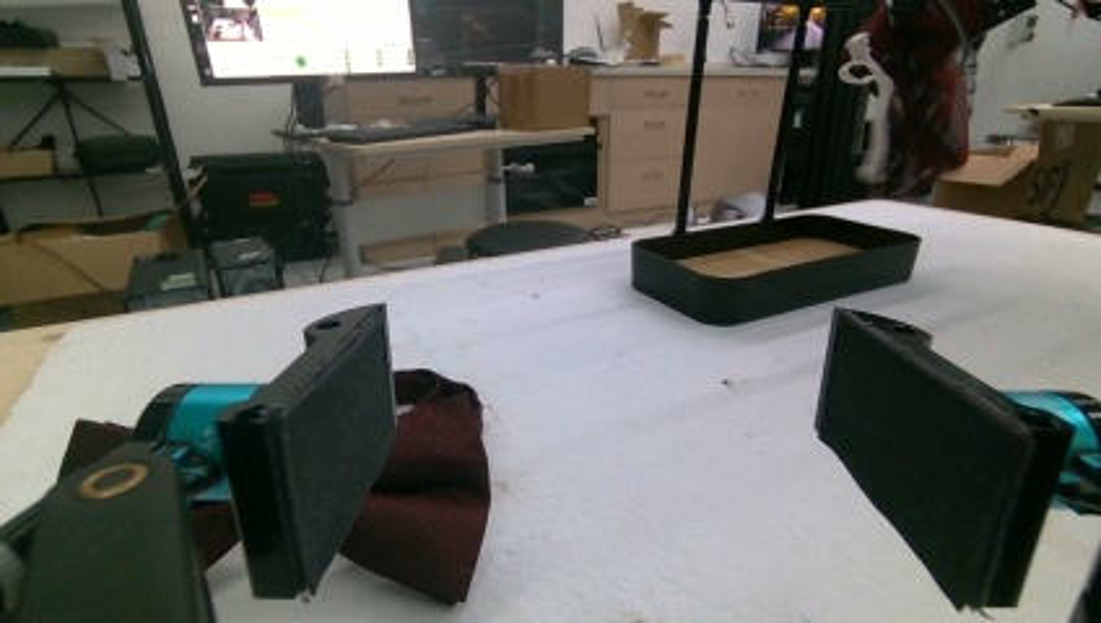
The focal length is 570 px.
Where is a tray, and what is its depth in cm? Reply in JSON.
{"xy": [803, 273], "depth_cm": 34.6}
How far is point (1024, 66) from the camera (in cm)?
349.8
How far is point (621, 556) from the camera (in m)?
0.172
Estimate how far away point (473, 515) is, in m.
0.162
